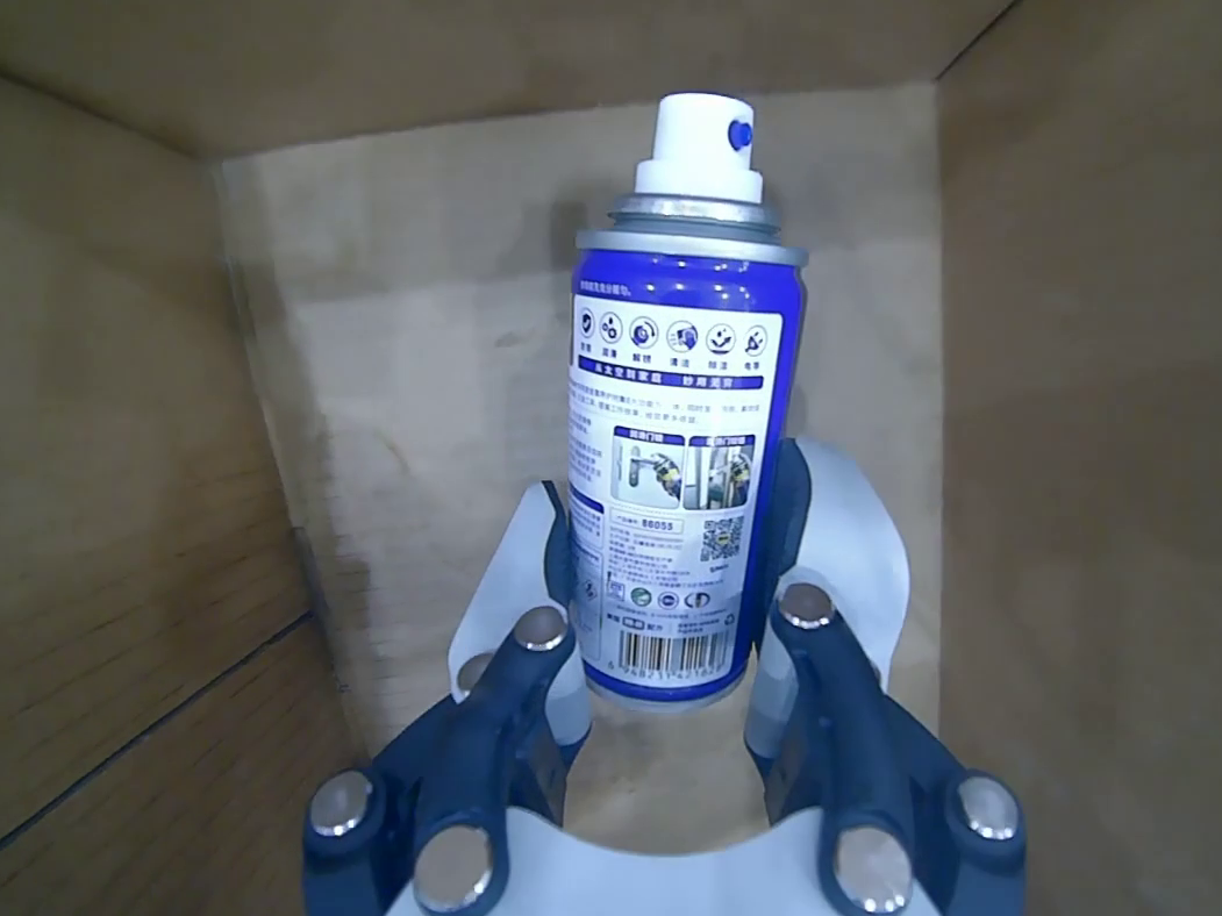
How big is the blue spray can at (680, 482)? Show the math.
Physical size ≈ 11.0 cm
Endpoints: (672, 704), (696, 95)
Size in the image = √((696 - 672)² + (704 - 95)²) = 609 px
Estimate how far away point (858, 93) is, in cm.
16.1
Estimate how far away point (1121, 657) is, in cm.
11.6
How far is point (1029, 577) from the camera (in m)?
0.145
